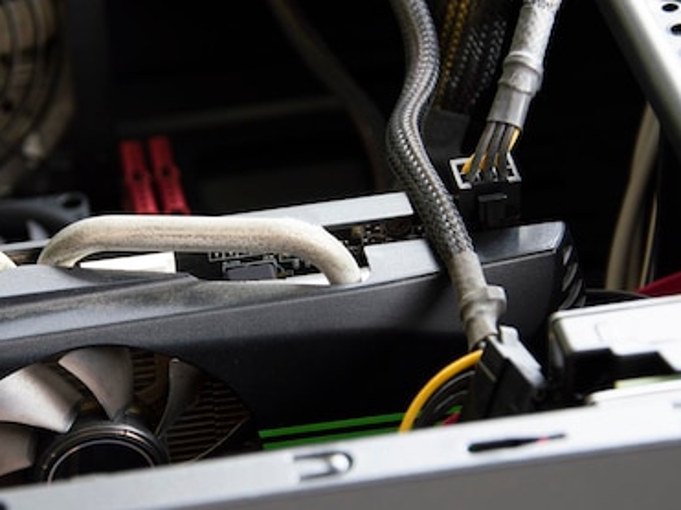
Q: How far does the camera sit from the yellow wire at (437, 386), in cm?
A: about 54.6 cm
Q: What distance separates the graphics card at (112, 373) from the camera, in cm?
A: about 57.8 cm
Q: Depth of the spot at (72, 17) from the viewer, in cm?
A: about 74.8 cm
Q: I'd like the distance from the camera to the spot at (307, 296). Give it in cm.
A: about 56.1 cm
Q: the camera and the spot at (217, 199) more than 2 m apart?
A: no
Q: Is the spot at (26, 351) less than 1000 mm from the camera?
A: yes
